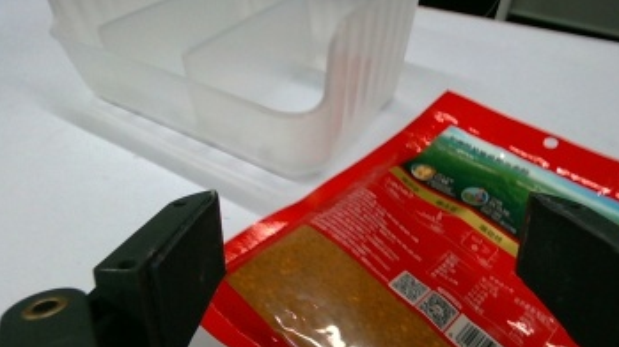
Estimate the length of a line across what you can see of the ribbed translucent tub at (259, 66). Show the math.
Real size ≈ 22.3 cm
Edges: (86, 81), (396, 81)
Size in pixels = 396 - 86 = 310 px
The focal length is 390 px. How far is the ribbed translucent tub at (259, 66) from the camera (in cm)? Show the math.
Distance from the camera = focal length * real size / size in pixels = 390 * 22.3 / 310 = 28.1 cm
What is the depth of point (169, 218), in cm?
7.8
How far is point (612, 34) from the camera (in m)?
1.487
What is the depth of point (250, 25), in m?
0.247
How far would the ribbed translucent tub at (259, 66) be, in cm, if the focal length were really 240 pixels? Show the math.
Distance from the camera = focal length * real size / size in pixels = 240 * 22.3 / 310 = 17.3 cm
